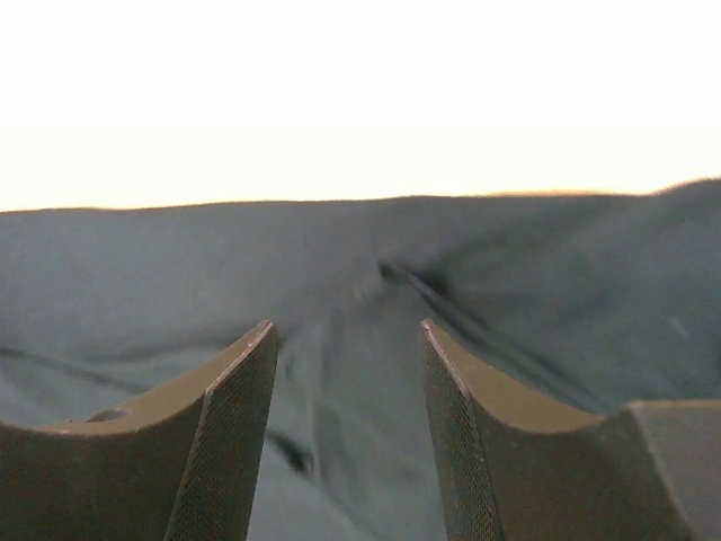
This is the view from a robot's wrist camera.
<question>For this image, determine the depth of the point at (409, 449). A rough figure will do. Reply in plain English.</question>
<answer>Approximately 23 cm.</answer>
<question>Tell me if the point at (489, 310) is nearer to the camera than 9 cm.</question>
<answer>Nope.</answer>
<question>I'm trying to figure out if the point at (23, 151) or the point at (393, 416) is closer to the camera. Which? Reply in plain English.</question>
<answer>Closer: the point at (393, 416)</answer>
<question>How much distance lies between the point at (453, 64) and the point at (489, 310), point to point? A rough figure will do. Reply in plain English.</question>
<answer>~11 cm</answer>
